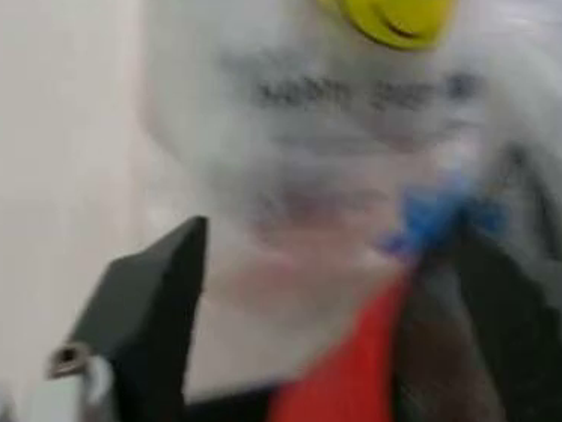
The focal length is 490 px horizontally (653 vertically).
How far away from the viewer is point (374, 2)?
33.2cm

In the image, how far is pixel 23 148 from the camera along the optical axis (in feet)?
1.068

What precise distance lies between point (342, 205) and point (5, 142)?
0.757ft

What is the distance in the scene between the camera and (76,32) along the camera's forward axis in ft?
1.033

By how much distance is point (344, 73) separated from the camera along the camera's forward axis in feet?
1.113

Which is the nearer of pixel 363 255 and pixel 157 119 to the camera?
pixel 157 119

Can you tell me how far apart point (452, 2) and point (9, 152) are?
1.024ft

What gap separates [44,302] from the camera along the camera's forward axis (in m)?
0.365

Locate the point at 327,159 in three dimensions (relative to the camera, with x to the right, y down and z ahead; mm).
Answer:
(34, -27, 352)

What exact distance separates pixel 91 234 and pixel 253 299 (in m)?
0.125

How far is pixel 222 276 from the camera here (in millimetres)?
346

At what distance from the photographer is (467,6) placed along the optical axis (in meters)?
0.360

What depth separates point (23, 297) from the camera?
35.8 centimetres

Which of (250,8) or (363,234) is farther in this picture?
(363,234)

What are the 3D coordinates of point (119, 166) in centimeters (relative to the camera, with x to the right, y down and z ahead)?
(-11.4, -2.3, 35.2)

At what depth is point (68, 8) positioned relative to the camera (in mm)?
309

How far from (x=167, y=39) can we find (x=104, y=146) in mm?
88

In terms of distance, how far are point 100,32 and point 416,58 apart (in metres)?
0.216

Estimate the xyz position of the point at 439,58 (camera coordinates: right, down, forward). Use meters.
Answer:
(0.117, -0.084, 0.363)

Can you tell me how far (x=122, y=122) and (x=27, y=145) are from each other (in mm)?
61
